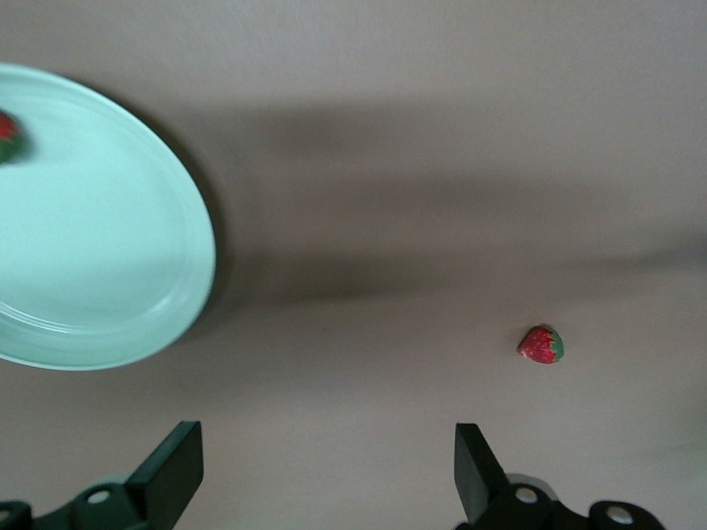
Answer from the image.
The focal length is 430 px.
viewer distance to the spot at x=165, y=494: 0.121 metres
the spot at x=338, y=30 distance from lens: 0.261 metres
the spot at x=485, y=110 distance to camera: 0.294 metres
